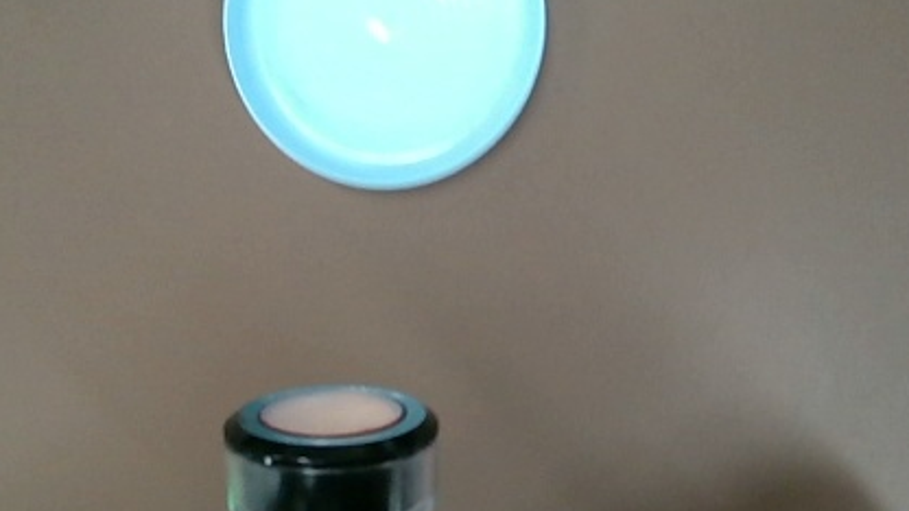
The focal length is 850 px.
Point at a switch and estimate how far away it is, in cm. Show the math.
Position in the image: (328, 483)
Edge pixels: (228, 471), (433, 458)
Size in pixels = √((433 - 228)² + (471 - 458)²) = 205 px
True size ≈ 3.3 cm
Distance = focal length · true size / size in pixels = 850 · 3.3 / 205 = 13.7 cm
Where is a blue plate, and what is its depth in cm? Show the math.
Position in the image: (385, 18)
Edge pixels: (223, 19), (547, 19)
Size in pixels = 547 - 223 = 324 px
True size ≈ 18.9 cm
Distance = focal length · true size / size in pixels = 850 · 18.9 / 324 = 49.6 cm
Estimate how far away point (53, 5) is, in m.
0.523
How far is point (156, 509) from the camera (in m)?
0.594
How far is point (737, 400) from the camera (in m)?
0.538
